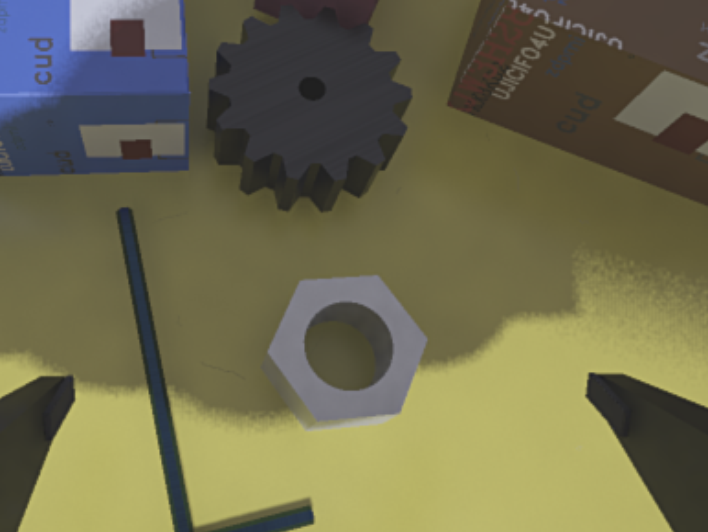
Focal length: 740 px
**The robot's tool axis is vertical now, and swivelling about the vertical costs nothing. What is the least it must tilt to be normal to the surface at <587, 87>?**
90 deg

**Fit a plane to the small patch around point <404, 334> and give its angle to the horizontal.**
0 deg

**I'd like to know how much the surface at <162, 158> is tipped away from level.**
90 deg

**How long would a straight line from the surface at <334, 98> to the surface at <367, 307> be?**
5.4 centimeters

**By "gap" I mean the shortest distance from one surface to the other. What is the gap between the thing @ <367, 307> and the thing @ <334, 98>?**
2.4 centimeters

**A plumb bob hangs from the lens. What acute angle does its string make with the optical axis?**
23 deg

